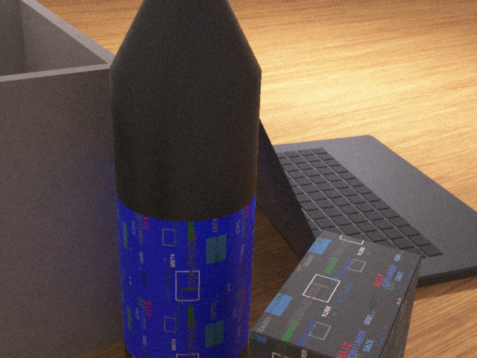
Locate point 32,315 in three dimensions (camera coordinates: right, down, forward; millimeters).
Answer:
(-145, 96, 458)

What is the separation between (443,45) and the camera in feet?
4.624

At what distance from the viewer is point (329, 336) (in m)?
0.298

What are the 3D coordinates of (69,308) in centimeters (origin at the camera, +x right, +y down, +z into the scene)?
(-12.3, 9.4, 47.2)

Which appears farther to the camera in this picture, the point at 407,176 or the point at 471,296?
the point at 407,176

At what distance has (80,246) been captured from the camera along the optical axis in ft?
1.496

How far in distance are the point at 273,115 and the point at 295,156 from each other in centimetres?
18.2

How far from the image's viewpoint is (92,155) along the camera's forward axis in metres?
0.433

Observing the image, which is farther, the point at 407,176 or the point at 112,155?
the point at 407,176

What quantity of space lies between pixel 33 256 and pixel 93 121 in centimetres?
10.2

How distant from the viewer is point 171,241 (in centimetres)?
37.8

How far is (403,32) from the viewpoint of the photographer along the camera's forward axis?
150.6cm

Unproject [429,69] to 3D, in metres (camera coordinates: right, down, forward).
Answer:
(0.363, -0.207, 1.232)

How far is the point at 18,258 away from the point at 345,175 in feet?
1.425

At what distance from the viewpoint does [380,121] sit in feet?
3.183

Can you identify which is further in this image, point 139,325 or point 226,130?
point 139,325

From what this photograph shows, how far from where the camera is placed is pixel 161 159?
357 millimetres

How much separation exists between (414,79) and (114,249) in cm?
84.3

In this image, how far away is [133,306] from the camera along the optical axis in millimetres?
415

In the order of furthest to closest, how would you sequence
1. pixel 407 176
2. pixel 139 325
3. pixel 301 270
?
pixel 407 176 → pixel 139 325 → pixel 301 270

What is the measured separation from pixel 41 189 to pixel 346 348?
232 mm

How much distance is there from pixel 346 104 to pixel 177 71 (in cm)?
73.2

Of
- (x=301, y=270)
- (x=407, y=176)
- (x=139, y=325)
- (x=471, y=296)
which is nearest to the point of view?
(x=301, y=270)
